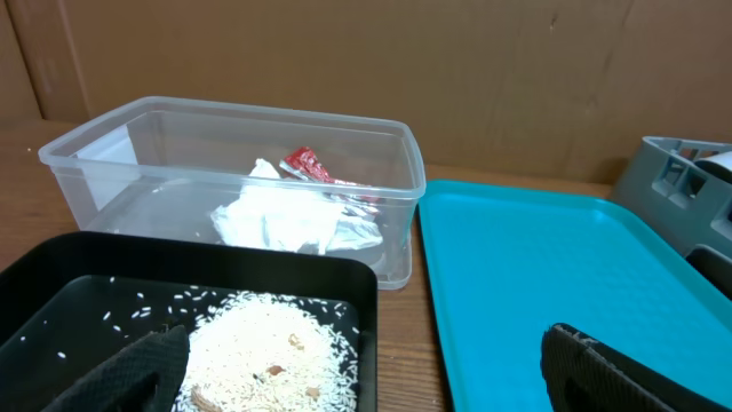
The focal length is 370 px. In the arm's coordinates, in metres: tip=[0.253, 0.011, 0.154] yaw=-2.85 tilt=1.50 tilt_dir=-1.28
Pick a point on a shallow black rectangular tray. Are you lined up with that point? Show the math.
Shallow black rectangular tray: pixel (60, 295)
Going straight down, the gripper lands: below the picture
Offset right in the picture ≈ -0.233 m
Offset up in the picture ≈ 0.157 m
Picture right, in the arm's axes = (cos(yaw), sin(yaw)) = (cos(-2.85), sin(-2.85)) = (-0.958, -0.287)
Picture up, in the arm's axes = (-sin(yaw), cos(yaw)) = (0.287, -0.958)
Move = offset right * picture right + offset up * picture up = -0.233 * (-0.958, -0.287) + 0.157 * (0.287, -0.958) = (0.268, -0.084) m
New position = tip + move = (0.253, 0.011) + (0.268, -0.084) = (0.521, -0.073) m
Length of the move = sqrt(0.268^2 + (-0.084)^2) = 0.281 m
Lined up (within 0.02 m)? 0.281 >= 0.02, so no
